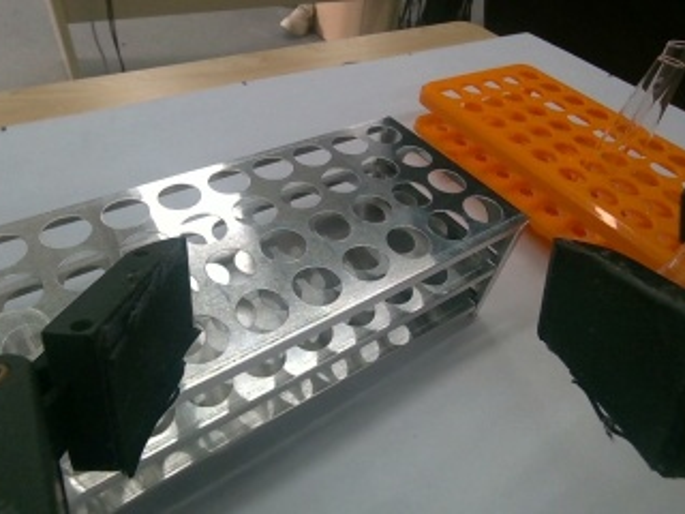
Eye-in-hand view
**Between the metal rack near x=294, y=258 and the orange rack near x=559, y=129, how much farther out is the latter (mm)? Leave out the unit.**
163

**From the camera's point of view, is the surface at x=20, y=371 or the surface at x=412, y=354 farther away?**
surface at x=412, y=354

**the depth at the surface at x=379, y=360 (mm)? Leave out the unit.**
240

**What is the distance between the camera and the surface at x=497, y=262 (mm)? Leave out the unit.**
234

**Tell me which of the surface at x=191, y=189 and the surface at x=647, y=390 is more distant from the lens.**
surface at x=191, y=189

**Please tell me the depth of the surface at x=429, y=133 as seen from the camera. Report lengths in mm. Leave out the unit.**
366

**In the actual world, the surface at x=647, y=390 is how far from the orange rack near x=559, y=129 (mm)? Leave out the unit.**
313

**Give the 3D distance separating the surface at x=429, y=133 and the surface at x=20, y=371. Report lengths in mm. Leave out the unit.**
343

